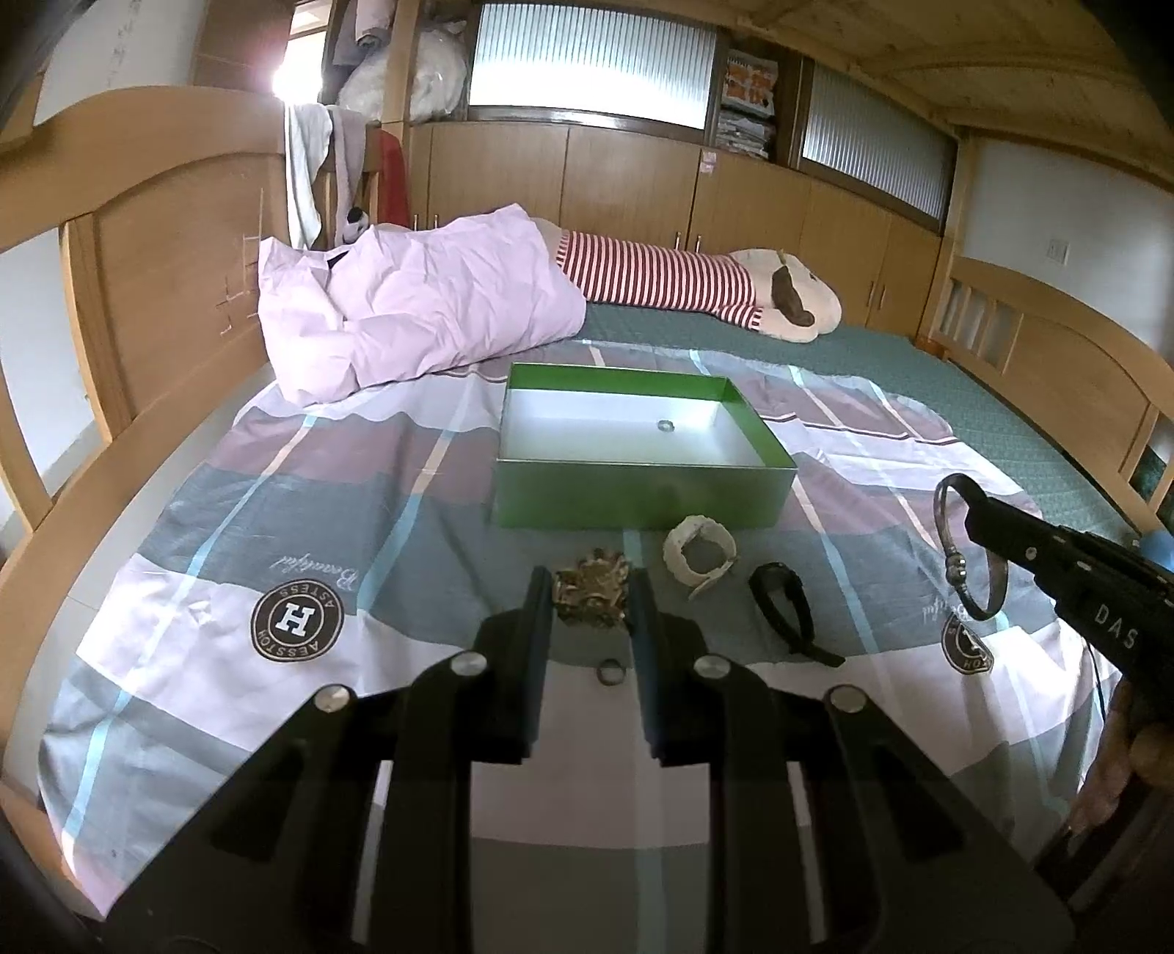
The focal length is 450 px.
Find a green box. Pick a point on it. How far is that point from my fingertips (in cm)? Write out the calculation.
Where the fingertips would meet: pixel (586, 583), depth ~ 13.1 cm
Green box: pixel (639, 500), depth ~ 38.7 cm
Ahead = object depth - fingertip depth = 38.7 - 13.1 = 25.6 cm
Right of the fingertips ~ 4.5 cm
Down from the fingertips ~ -0.5 cm
Total distance = sqrt(ahead**2 + right**2 + down**2) = sqrt(25.6**2 + 4.5**2 + (-0.5)**2) = 26.0 cm
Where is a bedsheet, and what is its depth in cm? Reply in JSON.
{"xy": [221, 514], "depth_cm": 33.9}
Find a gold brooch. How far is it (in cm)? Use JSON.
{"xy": [593, 599], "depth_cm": 12.7}
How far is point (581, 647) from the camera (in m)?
0.300
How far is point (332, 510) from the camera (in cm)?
37.4
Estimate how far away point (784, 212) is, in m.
1.147
